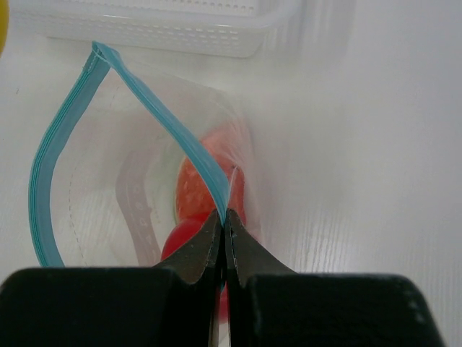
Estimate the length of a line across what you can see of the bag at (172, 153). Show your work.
True span ≈ 24.7 cm
Edges: (36, 155), (252, 153)
Span in pixels = √((252 − 36)² + (155 − 153)²) = 216 px
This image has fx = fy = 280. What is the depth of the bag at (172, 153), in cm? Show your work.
Distance from the camera = focal length × true span ÷ span in pixels = 280 × 24.7 ÷ 216 = 32.0 cm
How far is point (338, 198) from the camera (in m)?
0.292
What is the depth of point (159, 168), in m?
0.312
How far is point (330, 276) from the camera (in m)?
0.034
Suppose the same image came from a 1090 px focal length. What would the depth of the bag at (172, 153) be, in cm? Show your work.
Distance from the camera = focal length × true span ÷ span in pixels = 1090 × 24.7 ÷ 216 = 124.6 cm
